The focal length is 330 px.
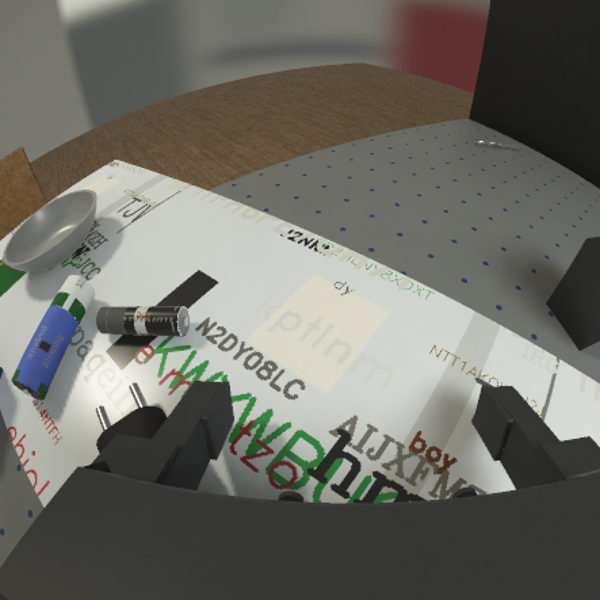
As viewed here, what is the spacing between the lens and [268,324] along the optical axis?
0.520ft

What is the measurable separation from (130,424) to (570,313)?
0.215 meters

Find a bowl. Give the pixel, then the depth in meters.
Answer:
[50, 232], 0.230 meters

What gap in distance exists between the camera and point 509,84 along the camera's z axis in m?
0.321

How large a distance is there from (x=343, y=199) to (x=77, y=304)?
0.184 meters

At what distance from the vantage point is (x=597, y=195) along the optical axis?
10.10 inches

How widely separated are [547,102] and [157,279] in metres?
0.473

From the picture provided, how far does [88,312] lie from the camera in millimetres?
173

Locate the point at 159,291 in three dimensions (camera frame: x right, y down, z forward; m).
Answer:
(-0.080, -0.006, 0.179)

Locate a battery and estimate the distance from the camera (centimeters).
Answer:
(144, 320), 14.8 centimeters

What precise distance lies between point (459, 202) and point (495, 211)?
29 millimetres

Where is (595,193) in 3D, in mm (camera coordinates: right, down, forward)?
(328, -132, 260)

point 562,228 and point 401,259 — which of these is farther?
point 562,228

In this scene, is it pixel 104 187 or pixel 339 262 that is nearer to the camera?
pixel 339 262

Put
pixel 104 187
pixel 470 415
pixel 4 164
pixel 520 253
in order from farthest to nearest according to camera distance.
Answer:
pixel 4 164 > pixel 104 187 > pixel 520 253 > pixel 470 415

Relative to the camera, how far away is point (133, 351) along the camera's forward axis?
0.153m

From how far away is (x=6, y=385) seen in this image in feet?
0.464

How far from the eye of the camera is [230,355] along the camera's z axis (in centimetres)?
14.8

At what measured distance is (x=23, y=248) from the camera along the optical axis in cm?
20.8
